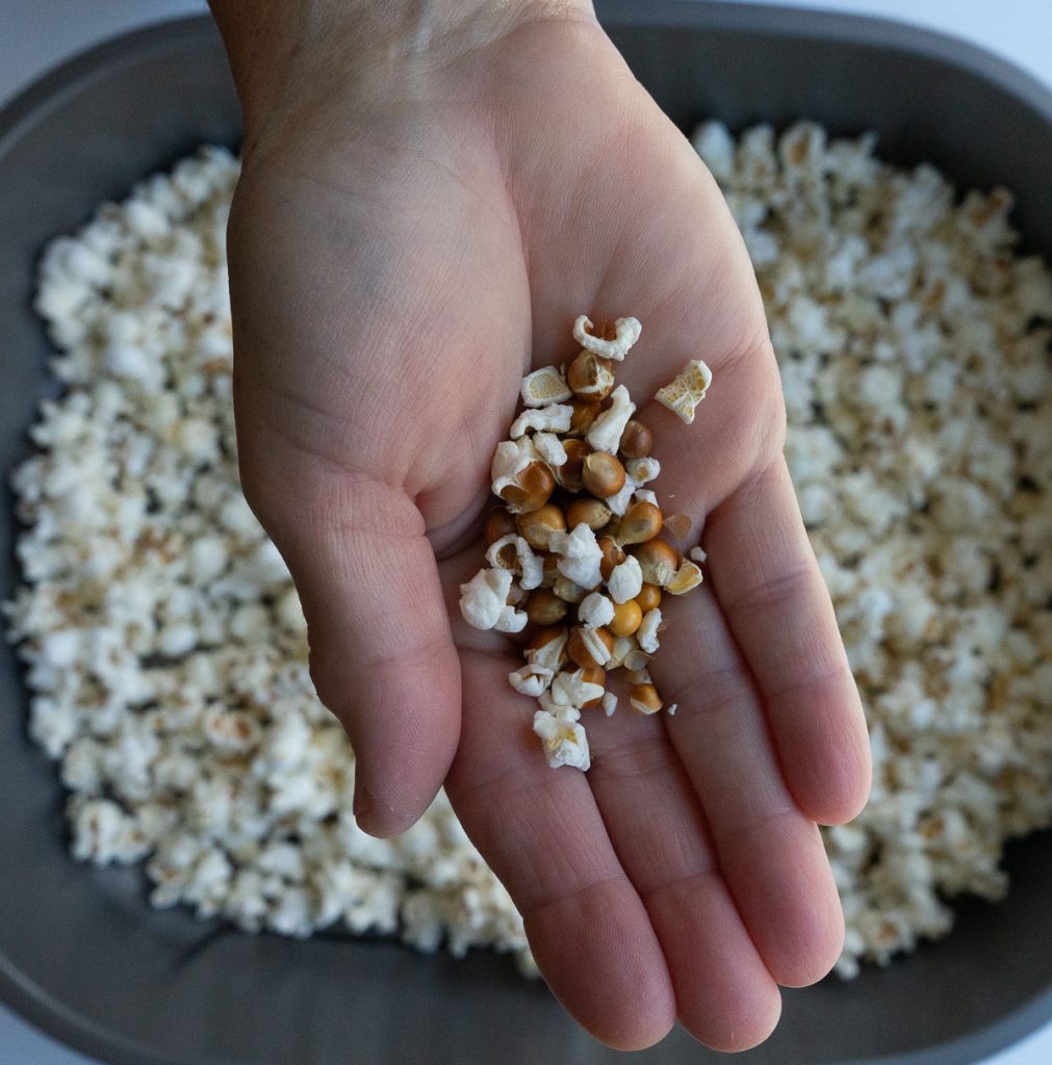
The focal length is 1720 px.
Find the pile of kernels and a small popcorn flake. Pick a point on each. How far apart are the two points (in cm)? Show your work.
Pile of kernels: at (582, 539), depth ~ 29.1 cm
Small popcorn flake: at (612, 422), depth ~ 29.6 cm
Gap in the image plane ~ 2.1 cm
Depth gap = 29.6 - 29.1 = 0.5 cm
Straight-line distance = sqrt(gap in the image plane**2 + depth gap**2) = sqrt(2.1**2 + 0.5**2) = 2.2 cm
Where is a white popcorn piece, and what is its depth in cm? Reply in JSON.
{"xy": [608, 346], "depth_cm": 29.4}
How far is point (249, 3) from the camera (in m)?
0.31
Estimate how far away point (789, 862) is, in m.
0.28
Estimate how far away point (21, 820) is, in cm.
37.5
